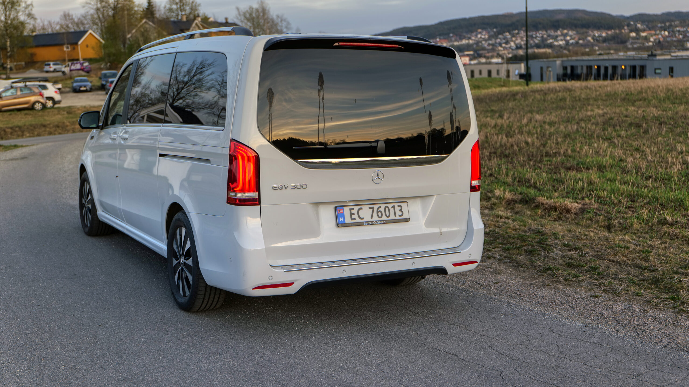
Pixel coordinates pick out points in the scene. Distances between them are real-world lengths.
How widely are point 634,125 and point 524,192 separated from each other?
8.00 m

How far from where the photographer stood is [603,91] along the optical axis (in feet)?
87.5

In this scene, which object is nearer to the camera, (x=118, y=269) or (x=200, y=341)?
(x=200, y=341)

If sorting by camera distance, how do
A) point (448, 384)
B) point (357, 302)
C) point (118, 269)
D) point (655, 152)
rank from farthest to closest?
point (655, 152) > point (118, 269) > point (357, 302) > point (448, 384)

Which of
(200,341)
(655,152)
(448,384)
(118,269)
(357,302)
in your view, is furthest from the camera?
(655,152)

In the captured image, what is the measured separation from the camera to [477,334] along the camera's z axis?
415 cm

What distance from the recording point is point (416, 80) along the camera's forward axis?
4293 millimetres

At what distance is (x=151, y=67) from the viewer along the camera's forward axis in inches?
213

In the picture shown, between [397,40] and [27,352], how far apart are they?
3193 millimetres

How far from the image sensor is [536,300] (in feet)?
15.8

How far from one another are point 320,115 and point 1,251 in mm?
4528

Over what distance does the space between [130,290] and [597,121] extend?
14.9 meters

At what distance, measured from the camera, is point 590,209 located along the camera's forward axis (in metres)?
7.75

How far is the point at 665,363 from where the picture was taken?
11.9 feet

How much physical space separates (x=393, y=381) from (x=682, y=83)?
27252mm

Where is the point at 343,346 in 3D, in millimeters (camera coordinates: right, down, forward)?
(-4, 991, 3967)

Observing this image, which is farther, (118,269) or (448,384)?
(118,269)

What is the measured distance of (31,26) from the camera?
73.6m

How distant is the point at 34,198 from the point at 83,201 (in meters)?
3.23

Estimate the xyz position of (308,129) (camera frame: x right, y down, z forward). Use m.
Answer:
(-0.23, -0.41, 3.91)

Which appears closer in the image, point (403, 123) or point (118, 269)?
point (403, 123)

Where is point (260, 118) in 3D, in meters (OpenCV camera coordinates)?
(-0.53, -0.47, 3.86)

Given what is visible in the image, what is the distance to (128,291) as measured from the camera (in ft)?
16.8
